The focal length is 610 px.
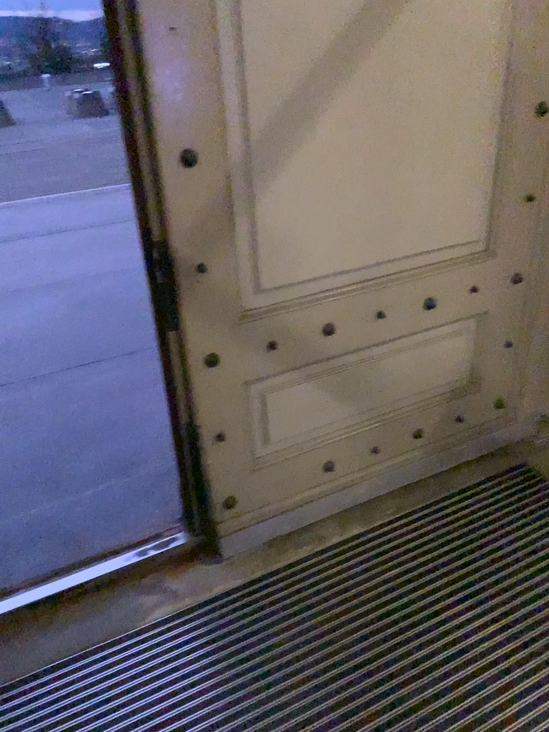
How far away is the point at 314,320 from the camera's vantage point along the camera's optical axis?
1.75 metres

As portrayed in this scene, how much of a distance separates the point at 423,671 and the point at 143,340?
2294mm

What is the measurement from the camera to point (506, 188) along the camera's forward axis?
6.14 ft

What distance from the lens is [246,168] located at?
1.49 metres

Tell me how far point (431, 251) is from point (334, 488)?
84 centimetres

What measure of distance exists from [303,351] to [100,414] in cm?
126

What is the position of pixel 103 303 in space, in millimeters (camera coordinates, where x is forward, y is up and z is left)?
(3855, 350, 1084)

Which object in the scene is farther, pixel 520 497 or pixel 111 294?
pixel 111 294

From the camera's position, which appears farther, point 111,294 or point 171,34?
point 111,294

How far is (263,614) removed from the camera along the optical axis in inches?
68.9

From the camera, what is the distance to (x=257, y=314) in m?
1.66

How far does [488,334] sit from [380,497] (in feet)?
2.25

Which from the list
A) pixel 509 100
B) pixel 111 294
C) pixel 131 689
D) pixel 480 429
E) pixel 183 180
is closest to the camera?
pixel 183 180

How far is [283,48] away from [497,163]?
0.78 meters

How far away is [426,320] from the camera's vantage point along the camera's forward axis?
195 cm

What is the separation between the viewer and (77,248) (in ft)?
16.1

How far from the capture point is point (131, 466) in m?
2.33

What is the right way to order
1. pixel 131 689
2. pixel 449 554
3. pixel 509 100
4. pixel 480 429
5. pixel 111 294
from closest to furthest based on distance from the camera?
pixel 131 689 → pixel 509 100 → pixel 449 554 → pixel 480 429 → pixel 111 294

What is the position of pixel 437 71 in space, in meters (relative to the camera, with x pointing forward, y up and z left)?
(1.60, 0.76, -0.43)

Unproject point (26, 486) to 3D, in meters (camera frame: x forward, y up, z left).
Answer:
(2.26, -0.48, 0.92)

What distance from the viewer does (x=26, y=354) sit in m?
3.28

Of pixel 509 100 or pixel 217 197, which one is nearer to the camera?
pixel 217 197

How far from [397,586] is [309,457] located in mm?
469
